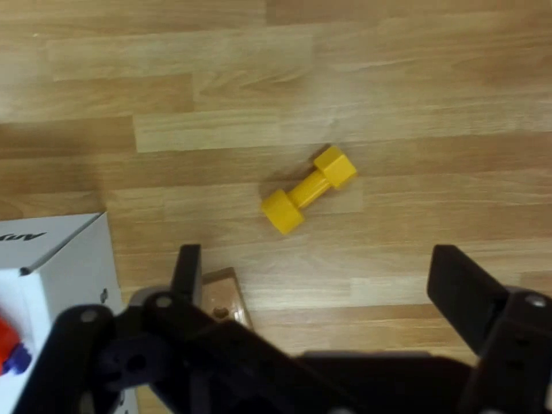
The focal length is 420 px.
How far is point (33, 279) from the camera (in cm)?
21.9
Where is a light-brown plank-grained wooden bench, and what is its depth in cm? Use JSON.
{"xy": [417, 87], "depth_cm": 30.0}
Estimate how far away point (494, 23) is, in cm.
28.9
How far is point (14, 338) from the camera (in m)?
0.217
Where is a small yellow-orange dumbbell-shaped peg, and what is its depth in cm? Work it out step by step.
Pixel: (311, 188)
Edge pixels: (271, 221), (347, 158)
Size in pixels = sqrt((347 - 271)^2 + (221 - 158)^2) = 99 px
Real size: about 6.8 cm
Distance from the camera = focal length * real size / size in pixels = 420 * 6.8 / 99 = 28.8 cm
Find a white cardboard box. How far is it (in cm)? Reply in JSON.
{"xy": [83, 270], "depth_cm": 27.5}
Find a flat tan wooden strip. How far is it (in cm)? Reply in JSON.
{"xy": [221, 296], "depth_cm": 33.9}
